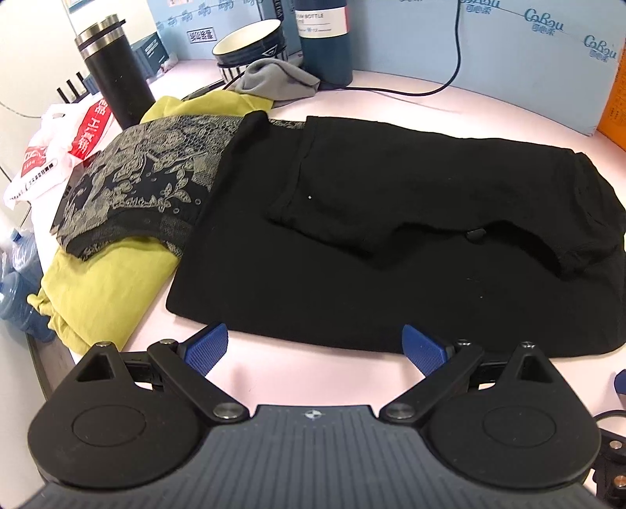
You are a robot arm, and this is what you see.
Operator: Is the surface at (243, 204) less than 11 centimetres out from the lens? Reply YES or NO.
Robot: NO
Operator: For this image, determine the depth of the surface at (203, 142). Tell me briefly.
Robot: 26 centimetres from the camera.
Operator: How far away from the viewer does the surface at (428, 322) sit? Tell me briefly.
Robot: The camera is 20 centimetres from the surface at (428, 322).
